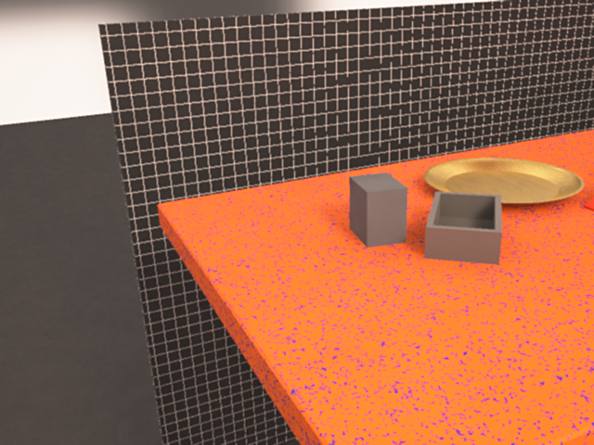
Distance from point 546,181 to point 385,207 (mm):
275
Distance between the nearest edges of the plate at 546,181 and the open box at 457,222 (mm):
25
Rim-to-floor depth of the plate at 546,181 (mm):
10
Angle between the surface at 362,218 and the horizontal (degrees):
90
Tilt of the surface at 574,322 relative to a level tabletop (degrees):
0
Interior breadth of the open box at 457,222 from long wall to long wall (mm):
53
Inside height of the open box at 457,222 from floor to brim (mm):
25
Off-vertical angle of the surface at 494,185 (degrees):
90
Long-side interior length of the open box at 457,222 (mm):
89
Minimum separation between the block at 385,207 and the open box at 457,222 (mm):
21
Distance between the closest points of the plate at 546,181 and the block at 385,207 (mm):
89
